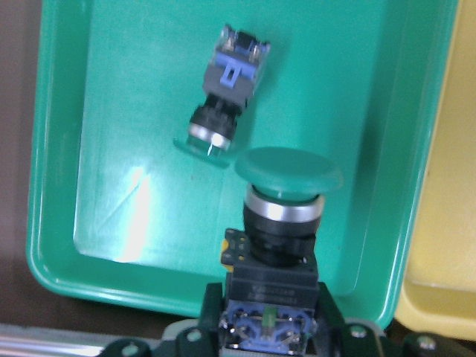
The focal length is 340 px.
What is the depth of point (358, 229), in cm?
24.6
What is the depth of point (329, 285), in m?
0.251
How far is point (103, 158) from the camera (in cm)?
24.7
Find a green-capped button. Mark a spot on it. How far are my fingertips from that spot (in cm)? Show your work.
Where the fingertips would meet: pixel (265, 305), depth ~ 16.0 cm
Green-capped button: pixel (286, 174), depth ~ 13.3 cm
Forward = object depth - fingertip depth = 13.3 - 16.0 = -2.7 cm
Right of the fingertips ~ 0.6 cm
Down from the fingertips ~ -6.1 cm
Total distance = sqrt(forward**2 + right**2 + down**2) = sqrt((-2.7)**2 + 0.6**2 + (-6.1)**2) = 6.7 cm
